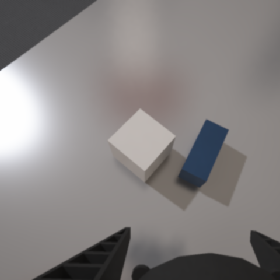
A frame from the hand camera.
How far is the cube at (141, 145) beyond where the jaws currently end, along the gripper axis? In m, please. 0.115 m
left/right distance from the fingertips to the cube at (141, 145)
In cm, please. left: 3.9 cm
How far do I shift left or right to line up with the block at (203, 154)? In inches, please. right: 0.9 in
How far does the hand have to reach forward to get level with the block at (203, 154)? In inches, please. 5.2 in
